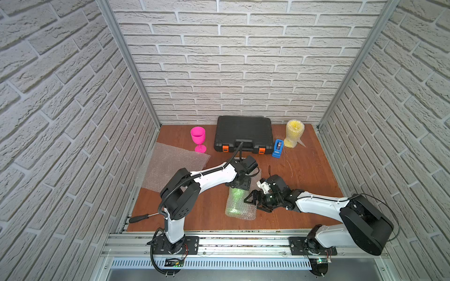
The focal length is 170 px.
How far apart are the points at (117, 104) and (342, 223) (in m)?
1.009
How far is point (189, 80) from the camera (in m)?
1.000
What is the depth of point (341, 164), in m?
1.032
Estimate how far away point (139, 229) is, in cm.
80.2
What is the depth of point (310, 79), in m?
0.995
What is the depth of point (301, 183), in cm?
96.6
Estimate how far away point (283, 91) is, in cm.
105.7
